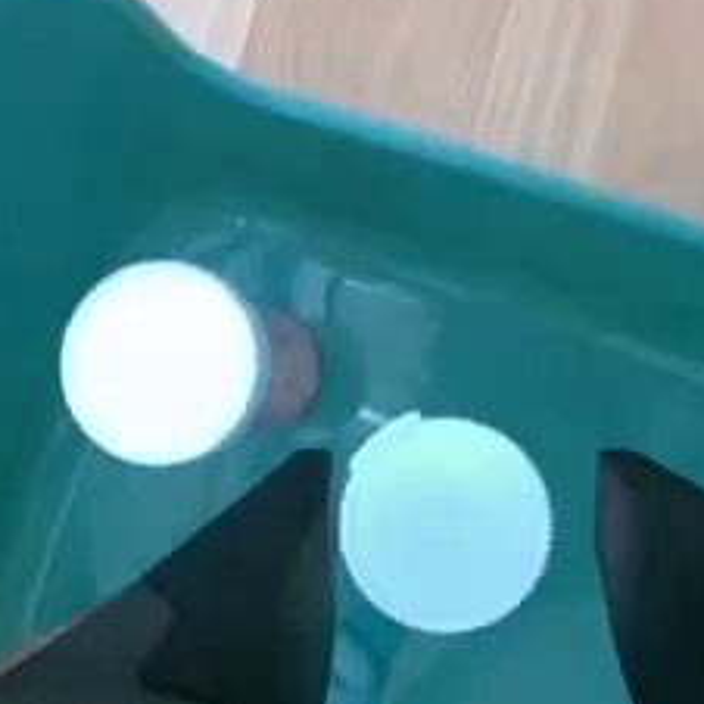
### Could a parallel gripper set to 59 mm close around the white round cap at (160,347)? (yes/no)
Yes

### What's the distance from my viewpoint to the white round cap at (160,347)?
128 mm

